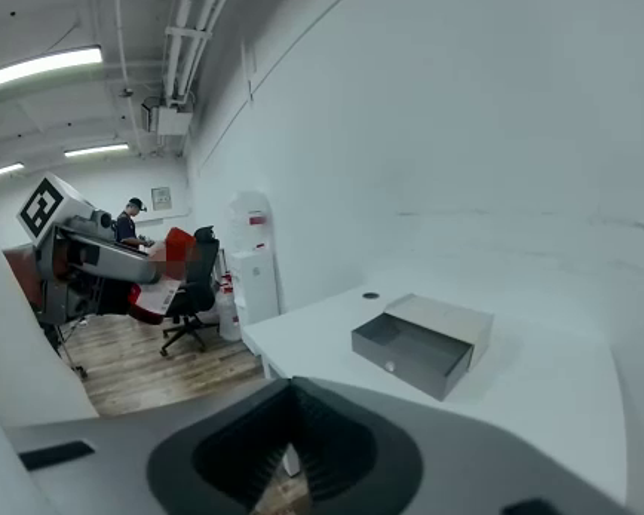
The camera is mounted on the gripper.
Q: I'd like to know the distance between the point at x=434, y=304 and the point at x=236, y=89.
A: 4.979 meters B: 1.243 meters C: 3.135 meters D: 1.974 meters
A: D
Q: depth from camera for the point at x=236, y=89
A: 2.894 meters B: 1.484 meters C: 5.641 meters D: 0.761 meters
A: B
Q: how far between the point at x=98, y=161 and the point at x=404, y=218
A: 1.682 meters B: 4.691 meters C: 2.809 meters D: 1.007 meters
A: B
Q: Distance from camera: which is greater, the point at x=98, y=161 or the point at x=404, y=218?
A: the point at x=98, y=161 B: the point at x=404, y=218
A: A
Q: Estimate how far from the lens the point at x=166, y=189 is.
A: 0.860 meters B: 1.710 meters C: 3.401 meters
A: C
Q: What distance separates the point at x=434, y=304 from the camera?
A: 0.174 meters B: 0.846 meters C: 0.294 meters D: 0.499 meters
A: D
Q: Between the point at x=287, y=175 and the point at x=471, y=337, which is nearer the lens?
A: the point at x=287, y=175 B: the point at x=471, y=337
A: B
